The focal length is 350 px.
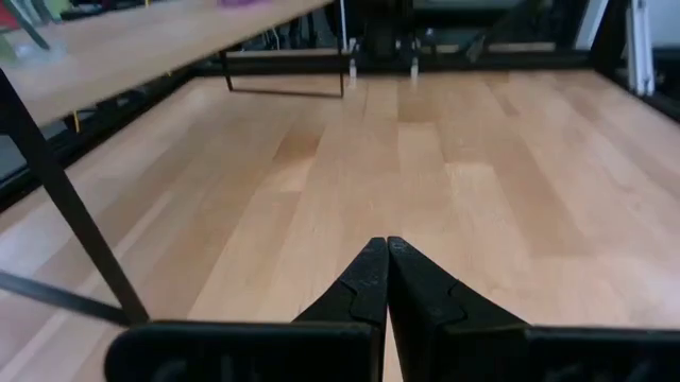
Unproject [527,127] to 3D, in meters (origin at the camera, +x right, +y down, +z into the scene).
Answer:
(0.226, -0.082, 0.418)

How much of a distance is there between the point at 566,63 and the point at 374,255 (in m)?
0.652

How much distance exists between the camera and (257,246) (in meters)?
0.278

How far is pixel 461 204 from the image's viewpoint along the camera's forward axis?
308 mm

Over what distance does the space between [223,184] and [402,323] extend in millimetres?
307

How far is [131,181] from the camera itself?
0.366 metres

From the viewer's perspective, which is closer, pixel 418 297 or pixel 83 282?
pixel 418 297

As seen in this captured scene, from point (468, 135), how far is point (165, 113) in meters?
0.437

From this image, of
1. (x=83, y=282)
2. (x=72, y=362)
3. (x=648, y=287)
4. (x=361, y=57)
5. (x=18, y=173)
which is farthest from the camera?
(x=361, y=57)

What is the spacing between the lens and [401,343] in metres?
0.085

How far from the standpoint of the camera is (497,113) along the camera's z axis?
1.497 ft

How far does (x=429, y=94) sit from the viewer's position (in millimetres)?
518

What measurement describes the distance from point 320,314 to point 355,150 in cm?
34.3

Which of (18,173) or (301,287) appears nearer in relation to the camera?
(301,287)

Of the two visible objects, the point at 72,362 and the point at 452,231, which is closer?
the point at 72,362

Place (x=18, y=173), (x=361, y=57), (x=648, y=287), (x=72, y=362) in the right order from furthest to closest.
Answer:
(x=361, y=57) → (x=18, y=173) → (x=648, y=287) → (x=72, y=362)

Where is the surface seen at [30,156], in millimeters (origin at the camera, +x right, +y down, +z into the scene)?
(-135, -16, 147)

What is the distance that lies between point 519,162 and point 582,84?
0.944ft

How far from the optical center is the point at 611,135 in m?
0.393

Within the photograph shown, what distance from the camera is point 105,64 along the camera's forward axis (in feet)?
0.619

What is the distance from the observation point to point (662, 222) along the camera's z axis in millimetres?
276

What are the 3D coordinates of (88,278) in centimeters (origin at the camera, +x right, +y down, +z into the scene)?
(-19.3, 6.4, 25.9)

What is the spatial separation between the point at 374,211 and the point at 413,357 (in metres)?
0.234
